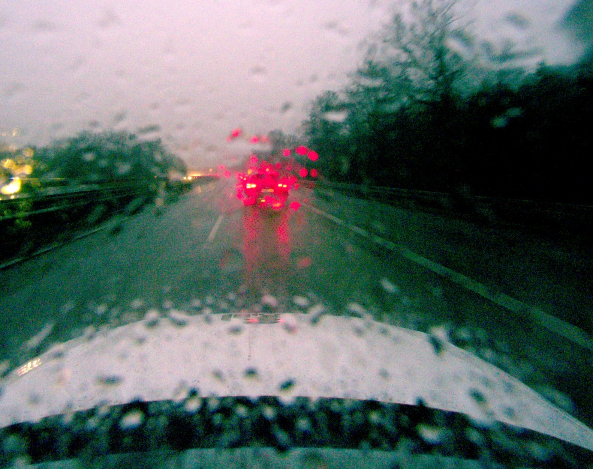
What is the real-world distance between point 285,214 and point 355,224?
3.57m

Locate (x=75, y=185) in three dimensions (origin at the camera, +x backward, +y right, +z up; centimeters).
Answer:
(-1282, -842, 175)

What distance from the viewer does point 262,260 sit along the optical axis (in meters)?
6.56

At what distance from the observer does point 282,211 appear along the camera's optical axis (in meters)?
13.8

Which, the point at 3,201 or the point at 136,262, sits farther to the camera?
the point at 3,201

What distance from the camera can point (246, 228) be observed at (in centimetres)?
1373

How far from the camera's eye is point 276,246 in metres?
7.77

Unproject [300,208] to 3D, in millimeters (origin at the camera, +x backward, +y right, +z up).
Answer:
(-13977, 154, 978)

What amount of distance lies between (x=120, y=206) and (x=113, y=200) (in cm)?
266

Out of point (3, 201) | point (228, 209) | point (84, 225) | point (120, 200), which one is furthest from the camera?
point (120, 200)

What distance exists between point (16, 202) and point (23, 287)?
19.7ft

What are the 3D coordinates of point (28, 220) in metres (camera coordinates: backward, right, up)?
(-9.01, -7.20, 0.31)

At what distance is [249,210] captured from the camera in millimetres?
13657

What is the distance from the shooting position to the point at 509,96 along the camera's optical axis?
56.6ft

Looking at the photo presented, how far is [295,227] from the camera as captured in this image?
13872mm

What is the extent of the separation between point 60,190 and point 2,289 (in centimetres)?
848

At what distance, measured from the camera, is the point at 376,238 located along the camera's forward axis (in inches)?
355

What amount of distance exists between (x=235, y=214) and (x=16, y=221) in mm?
7052

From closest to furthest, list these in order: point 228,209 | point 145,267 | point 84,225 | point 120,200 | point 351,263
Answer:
1. point 145,267
2. point 351,263
3. point 84,225
4. point 228,209
5. point 120,200

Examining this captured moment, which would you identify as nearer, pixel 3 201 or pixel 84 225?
pixel 3 201

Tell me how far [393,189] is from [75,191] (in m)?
22.3

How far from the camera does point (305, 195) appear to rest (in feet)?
45.5

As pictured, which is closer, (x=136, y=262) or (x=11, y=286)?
(x=11, y=286)
